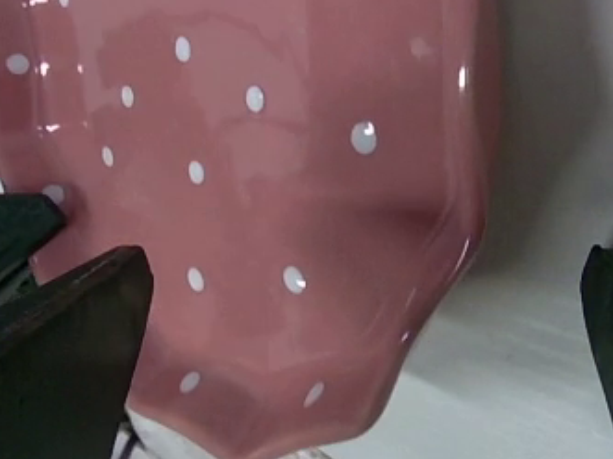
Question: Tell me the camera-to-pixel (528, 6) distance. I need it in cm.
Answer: about 13.3 centimeters

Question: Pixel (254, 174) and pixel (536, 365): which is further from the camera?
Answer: pixel (254, 174)

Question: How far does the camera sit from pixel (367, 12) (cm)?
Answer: about 15.8 centimeters

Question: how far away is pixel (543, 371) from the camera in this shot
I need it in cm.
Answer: about 17.3 centimeters

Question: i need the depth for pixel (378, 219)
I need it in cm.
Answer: about 17.3 centimeters

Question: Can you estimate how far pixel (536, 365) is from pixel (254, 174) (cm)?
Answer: about 9.1 centimeters

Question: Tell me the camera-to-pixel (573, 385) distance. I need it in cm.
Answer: about 16.8 centimeters

